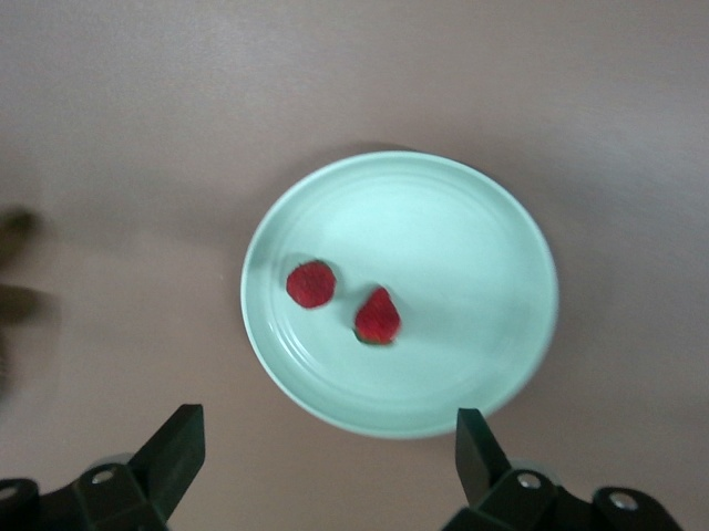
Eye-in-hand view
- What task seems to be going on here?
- Picking or placing strawberries
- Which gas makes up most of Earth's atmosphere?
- Nitrogen
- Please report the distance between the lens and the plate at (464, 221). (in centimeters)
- 27 cm.
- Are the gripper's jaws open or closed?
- The gripper's jaws are open.
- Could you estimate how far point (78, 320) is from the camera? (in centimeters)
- 33 cm.
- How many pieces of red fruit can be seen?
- There are two pieces of red fruit.
